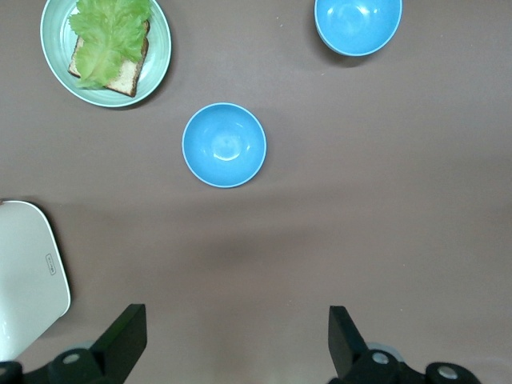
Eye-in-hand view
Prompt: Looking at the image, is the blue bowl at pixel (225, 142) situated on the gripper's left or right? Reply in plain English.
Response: Left, that's it.

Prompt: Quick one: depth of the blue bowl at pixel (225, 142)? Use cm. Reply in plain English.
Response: 53.5 centimetres from the camera.

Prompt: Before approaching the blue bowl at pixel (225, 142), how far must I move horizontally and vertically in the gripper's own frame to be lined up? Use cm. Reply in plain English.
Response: Go 4.8 centimetres to the left and 12.1 centimetres up.

